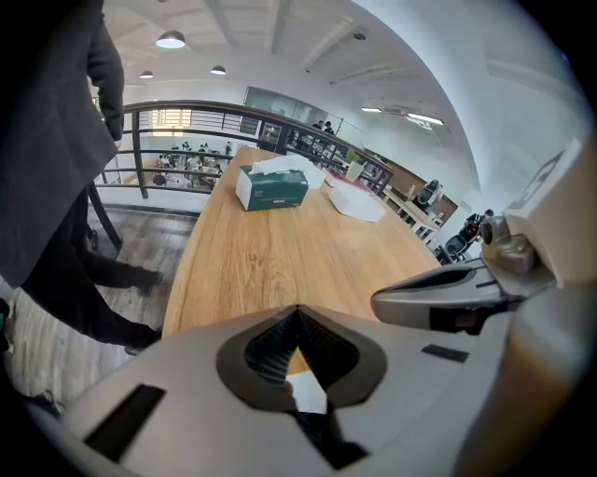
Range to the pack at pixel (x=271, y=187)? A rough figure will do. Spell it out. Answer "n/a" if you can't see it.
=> Twenty-nine centimetres
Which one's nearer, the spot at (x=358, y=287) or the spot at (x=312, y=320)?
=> The spot at (x=312, y=320)
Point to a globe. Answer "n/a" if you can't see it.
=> n/a
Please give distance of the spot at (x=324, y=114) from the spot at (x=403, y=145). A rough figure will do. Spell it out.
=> Three hundred thirty-four centimetres
